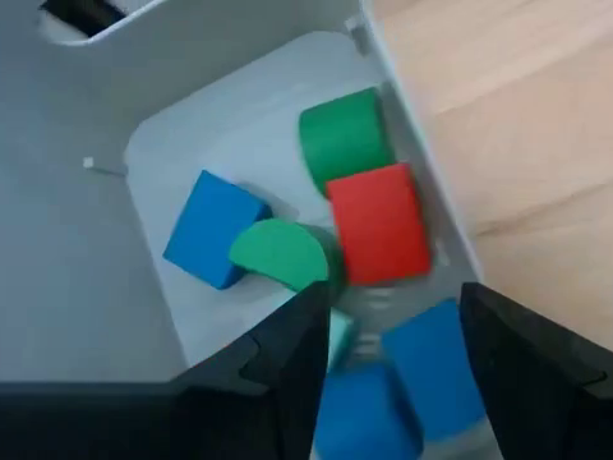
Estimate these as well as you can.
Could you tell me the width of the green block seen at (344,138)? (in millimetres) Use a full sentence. A grasp on the green block seen at (344,138) requires a jaw opening of about 30 mm.
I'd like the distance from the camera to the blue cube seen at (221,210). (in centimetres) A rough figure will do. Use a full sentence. The blue cube seen at (221,210) appears at a camera distance of 16 cm.
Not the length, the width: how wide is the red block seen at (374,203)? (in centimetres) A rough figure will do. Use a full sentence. Side to side, the width of the red block seen at (374,203) is about 3 cm.
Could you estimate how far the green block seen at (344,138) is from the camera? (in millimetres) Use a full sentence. The distance between the lens and the green block seen at (344,138) is 146 mm.
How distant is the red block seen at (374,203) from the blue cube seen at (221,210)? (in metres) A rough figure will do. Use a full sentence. The distance of the blue cube seen at (221,210) from the red block seen at (374,203) is about 0.06 m.
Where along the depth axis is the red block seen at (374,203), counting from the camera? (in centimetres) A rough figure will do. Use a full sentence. From where the picture was taken, the red block seen at (374,203) is about 14 cm away.
